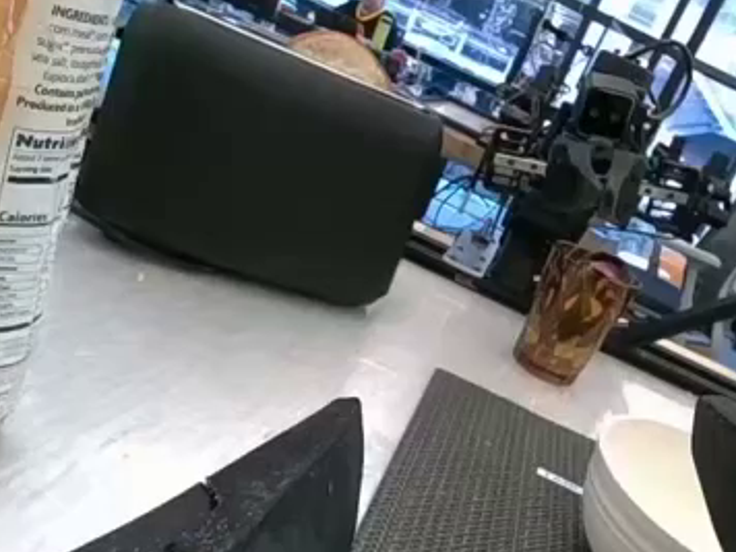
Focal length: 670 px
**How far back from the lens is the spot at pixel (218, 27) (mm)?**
483 mm

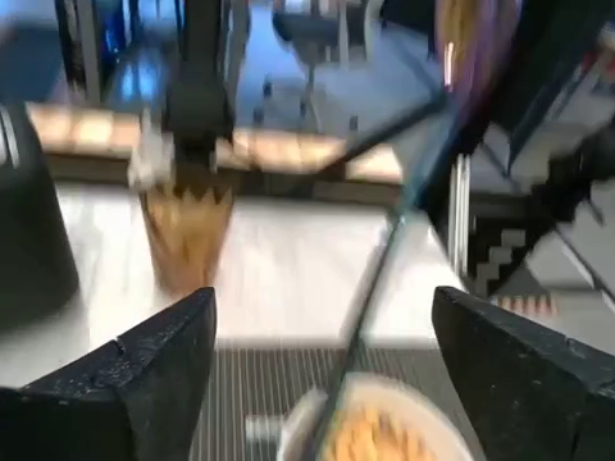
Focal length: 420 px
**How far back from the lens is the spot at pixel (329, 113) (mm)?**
2440 mm

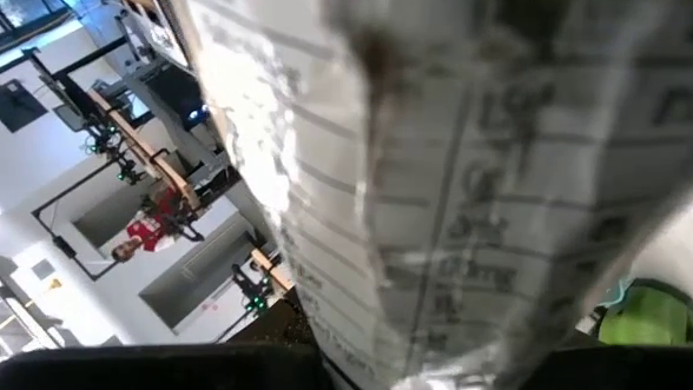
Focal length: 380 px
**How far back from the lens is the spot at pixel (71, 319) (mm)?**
3332 mm

